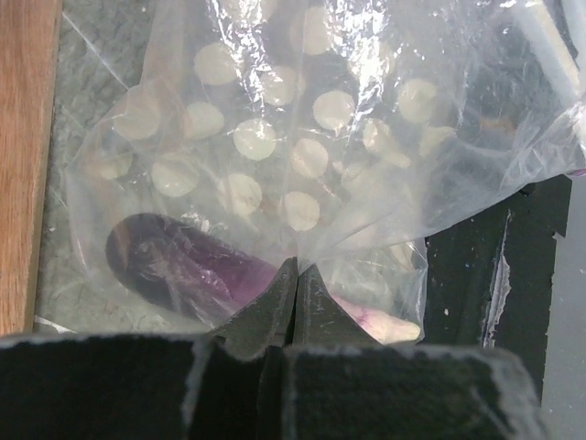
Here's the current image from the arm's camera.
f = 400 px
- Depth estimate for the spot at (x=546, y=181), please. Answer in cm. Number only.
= 34.2
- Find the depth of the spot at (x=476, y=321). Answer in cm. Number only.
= 27.5
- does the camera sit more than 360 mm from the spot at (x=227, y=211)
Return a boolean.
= false
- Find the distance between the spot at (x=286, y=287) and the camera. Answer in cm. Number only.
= 11.1
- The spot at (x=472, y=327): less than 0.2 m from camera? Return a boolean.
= false
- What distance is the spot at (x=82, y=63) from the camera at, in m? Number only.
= 0.265
